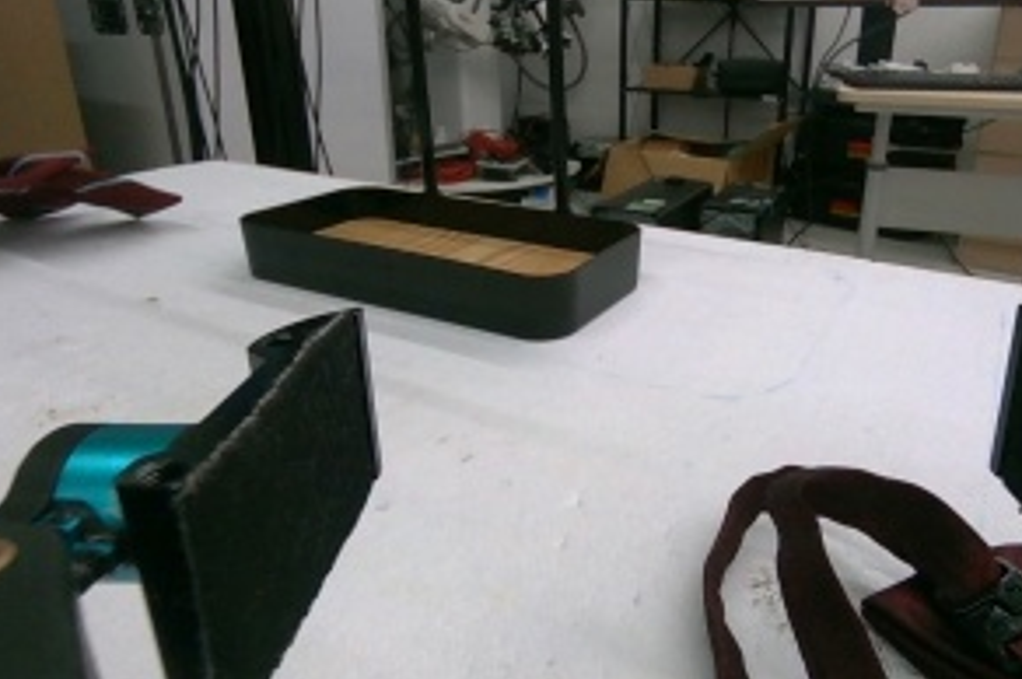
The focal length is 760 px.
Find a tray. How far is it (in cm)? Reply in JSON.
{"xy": [474, 288], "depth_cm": 33.3}
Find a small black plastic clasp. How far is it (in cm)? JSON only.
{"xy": [1016, 607], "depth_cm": 15.7}
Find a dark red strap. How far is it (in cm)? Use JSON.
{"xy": [29, 187], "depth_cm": 42.0}
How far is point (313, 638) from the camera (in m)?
0.173
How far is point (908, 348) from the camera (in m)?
0.327
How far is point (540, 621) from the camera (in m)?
0.179
